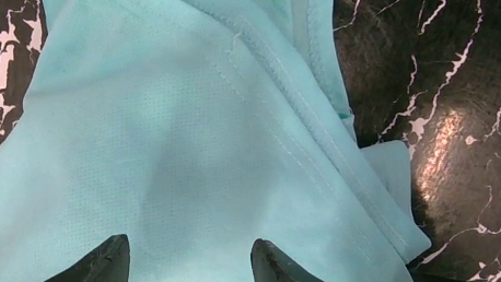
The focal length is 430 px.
How much further along its pointing direction must the tool tip go to reach the level of the teal cloth located at [186, 124]?
=> Approximately 5.5 cm.
